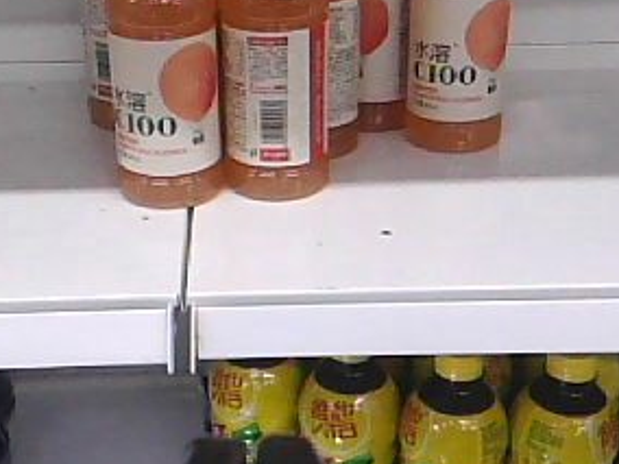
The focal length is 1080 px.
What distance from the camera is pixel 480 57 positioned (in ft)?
2.248

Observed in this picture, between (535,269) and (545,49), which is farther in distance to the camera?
(545,49)

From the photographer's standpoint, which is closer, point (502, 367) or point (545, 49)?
point (502, 367)

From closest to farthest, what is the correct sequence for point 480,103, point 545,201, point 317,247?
point 317,247, point 545,201, point 480,103

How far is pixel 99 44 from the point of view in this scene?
2.344 feet

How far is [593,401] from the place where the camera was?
2.209 ft

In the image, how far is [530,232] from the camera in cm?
61.2

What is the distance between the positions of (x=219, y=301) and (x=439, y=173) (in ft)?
0.656

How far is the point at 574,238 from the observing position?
60.3 centimetres

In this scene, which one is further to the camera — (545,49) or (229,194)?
(545,49)

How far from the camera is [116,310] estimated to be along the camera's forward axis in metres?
0.540

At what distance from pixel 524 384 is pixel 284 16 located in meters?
0.280

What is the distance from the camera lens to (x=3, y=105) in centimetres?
79.0

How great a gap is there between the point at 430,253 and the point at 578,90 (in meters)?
0.287

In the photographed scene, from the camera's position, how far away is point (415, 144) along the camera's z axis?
2.376ft

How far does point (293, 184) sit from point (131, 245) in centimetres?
10.7

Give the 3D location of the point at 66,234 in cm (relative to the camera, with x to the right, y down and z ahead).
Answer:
(-13.9, 0.1, 60.9)

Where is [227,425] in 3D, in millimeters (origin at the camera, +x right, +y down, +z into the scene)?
(-56, 132, 731)

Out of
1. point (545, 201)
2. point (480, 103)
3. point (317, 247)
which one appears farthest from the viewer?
point (480, 103)

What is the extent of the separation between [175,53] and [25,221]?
134 millimetres

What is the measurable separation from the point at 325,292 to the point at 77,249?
0.144 metres

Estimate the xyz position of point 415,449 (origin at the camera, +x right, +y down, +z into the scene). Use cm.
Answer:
(6.6, 13.8, 68.5)

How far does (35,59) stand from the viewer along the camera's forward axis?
2.729 feet
